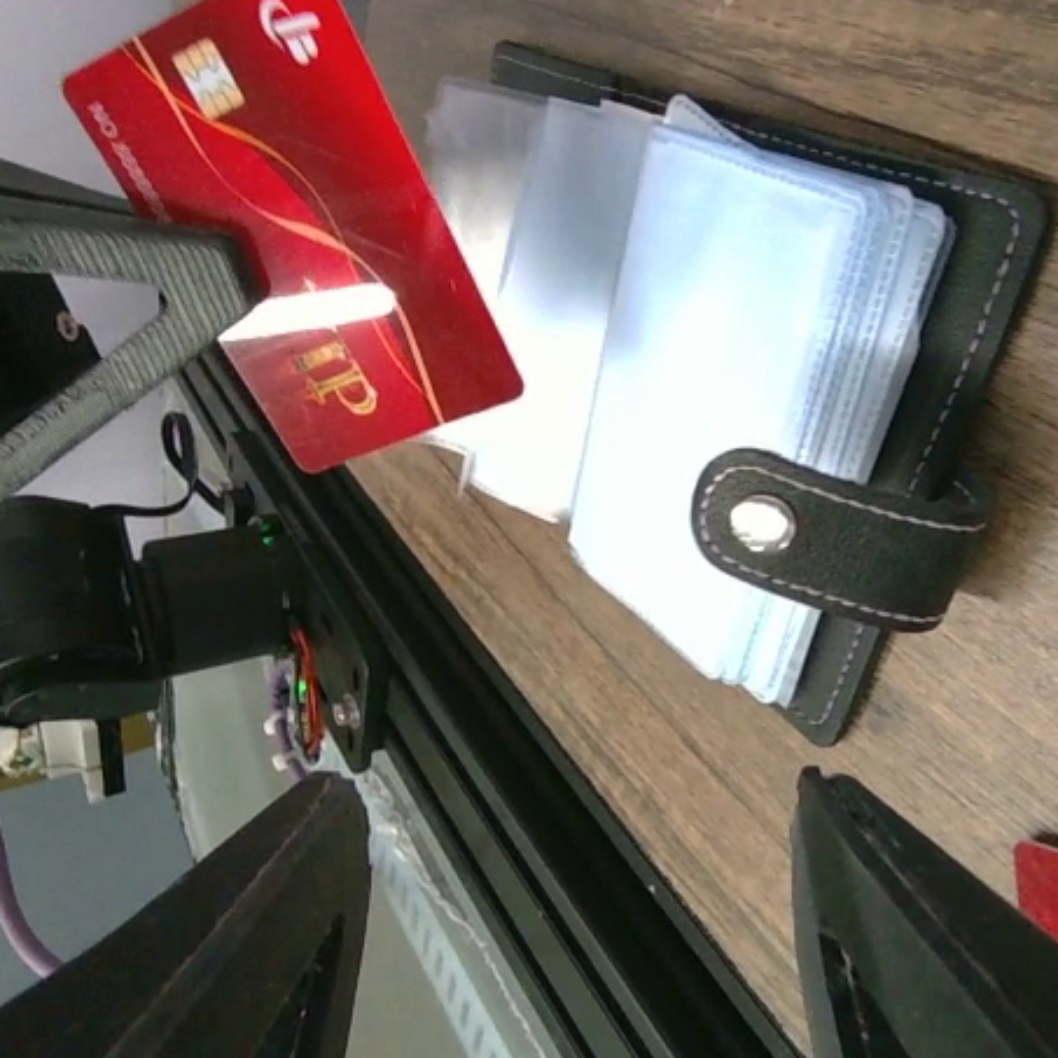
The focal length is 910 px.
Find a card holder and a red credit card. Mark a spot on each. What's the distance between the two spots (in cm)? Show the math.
Card holder: at (874, 554), depth: about 13.2 cm
Red credit card: at (239, 117), depth: about 15.8 cm
Gap in the image plane: about 12.6 cm
Depth gap = 15.8 - 13.2 = 2.6 cm
Straight-line distance = sqrt(gap in the image plane^2 + depth gap^2) = sqrt(12.6^2 + 2.6^2) = 12.9 cm
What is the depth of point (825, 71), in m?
0.155
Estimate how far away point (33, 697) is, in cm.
34.0
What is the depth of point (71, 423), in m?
0.179
